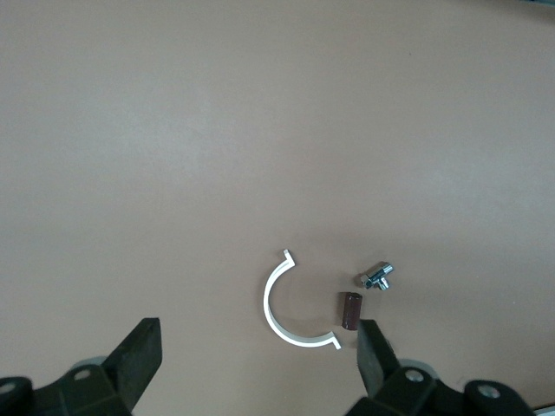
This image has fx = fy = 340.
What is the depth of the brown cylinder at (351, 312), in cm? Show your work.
Physical size ≈ 6.6 cm
Endpoints: (349, 329), (354, 293)
Size in pixels = √((354 − 349)² + (329 − 293)²) = 36 px
Distance = focal length × physical size / size in pixels = 340 × 6.6 / 36 = 62.3 cm
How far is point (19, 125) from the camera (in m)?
0.578
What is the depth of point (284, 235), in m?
0.600
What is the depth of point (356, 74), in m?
0.577
